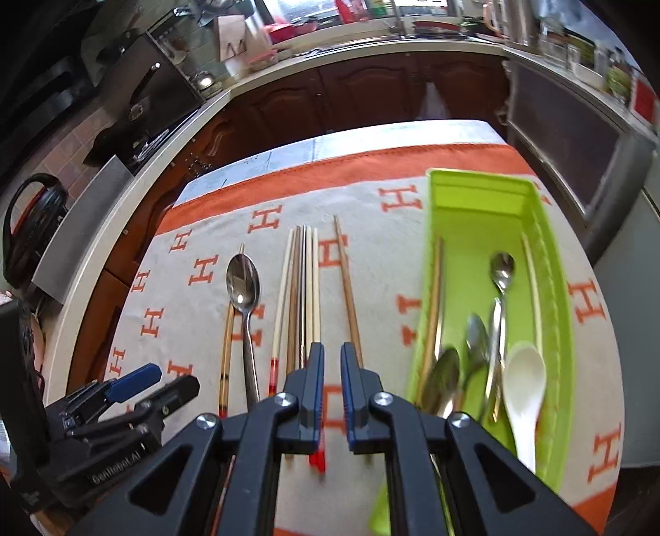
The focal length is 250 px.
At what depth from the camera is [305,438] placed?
6.5 centimetres

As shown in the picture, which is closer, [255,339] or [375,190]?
[255,339]

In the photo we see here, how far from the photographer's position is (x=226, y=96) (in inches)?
27.08

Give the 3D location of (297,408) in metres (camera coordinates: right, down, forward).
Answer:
(-0.011, 0.041, 0.076)

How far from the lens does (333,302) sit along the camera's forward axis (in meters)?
0.23

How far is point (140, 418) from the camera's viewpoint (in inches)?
3.74

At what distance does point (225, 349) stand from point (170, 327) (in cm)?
11.2

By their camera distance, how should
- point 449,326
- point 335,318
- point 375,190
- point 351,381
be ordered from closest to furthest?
1. point 351,381
2. point 449,326
3. point 335,318
4. point 375,190

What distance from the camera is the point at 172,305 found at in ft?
0.97

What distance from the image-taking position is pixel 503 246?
203 mm

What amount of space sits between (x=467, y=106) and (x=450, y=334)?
39.62 inches

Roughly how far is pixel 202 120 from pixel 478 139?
749 millimetres

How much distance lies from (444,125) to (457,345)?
1.244ft

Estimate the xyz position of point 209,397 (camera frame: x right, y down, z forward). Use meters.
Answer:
(-0.121, 0.112, 0.212)

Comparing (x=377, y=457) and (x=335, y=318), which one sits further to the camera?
(x=335, y=318)

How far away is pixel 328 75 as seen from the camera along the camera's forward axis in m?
0.68

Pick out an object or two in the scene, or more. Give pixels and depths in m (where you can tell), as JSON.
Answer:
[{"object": "tray", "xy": [486, 194], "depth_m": 0.213}, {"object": "chopsticks", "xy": [303, 289], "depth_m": 0.242}, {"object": "white spoon", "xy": [523, 379], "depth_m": 0.135}, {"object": "grey appliance", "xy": [577, 136]}]

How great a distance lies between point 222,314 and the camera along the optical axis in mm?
260
